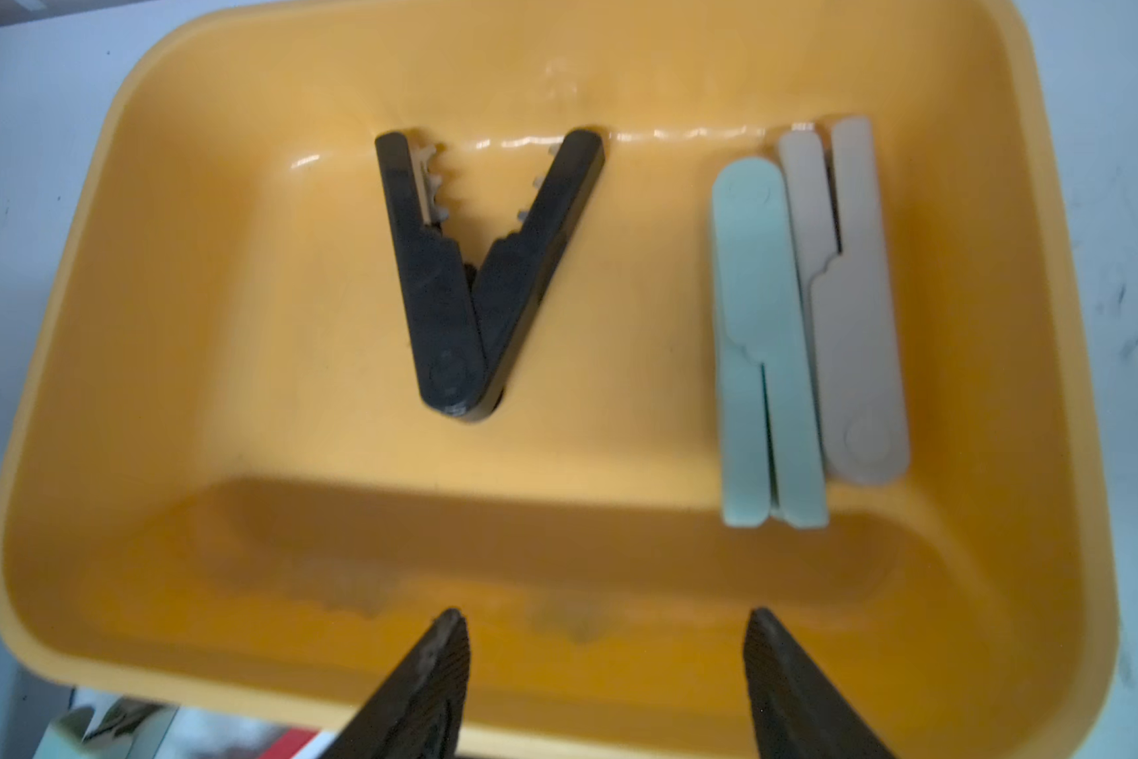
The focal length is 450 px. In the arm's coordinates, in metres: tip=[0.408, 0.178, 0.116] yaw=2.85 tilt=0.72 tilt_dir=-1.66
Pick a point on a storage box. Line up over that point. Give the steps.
Storage box: at (216, 192)
Spot straight below the gripper: (648, 564)
Gap right in the picture: about -0.211 m
Gap up in the picture: about 0.162 m
Picture right, in the arm's axes = (cos(yaw), sin(yaw)) = (cos(2.85), sin(2.85)) = (-0.958, 0.287)
Picture up, in the arm's axes = (-sin(yaw), cos(yaw)) = (-0.287, -0.958)
Move = gap right * picture right + gap up * picture up = -0.211 * (-0.958, 0.287) + 0.162 * (-0.287, -0.958) = (0.156, -0.216) m
New position = tip + move = (0.408, 0.178) + (0.156, -0.216) = (0.564, -0.038) m
Length of the move = sqrt(0.156^2 + (-0.216)^2) = 0.266 m
Lined up already (within 0.02 m)? 0.266 >= 0.02, so no
